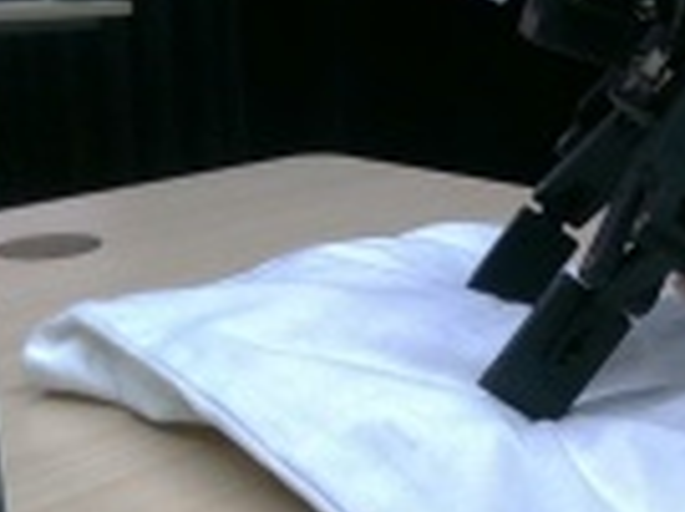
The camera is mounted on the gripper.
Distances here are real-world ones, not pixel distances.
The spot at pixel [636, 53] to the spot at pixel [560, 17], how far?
The actual distance between the spot at pixel [636, 53] and the spot at pixel [560, 17] is close to 25 mm.
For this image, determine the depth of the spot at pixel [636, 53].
The scene depth at the spot at pixel [636, 53] is 320 mm.
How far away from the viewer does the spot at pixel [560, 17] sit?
The image puts the spot at pixel [560, 17] at a depth of 316 mm.
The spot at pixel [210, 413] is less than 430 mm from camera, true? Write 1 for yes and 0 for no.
1
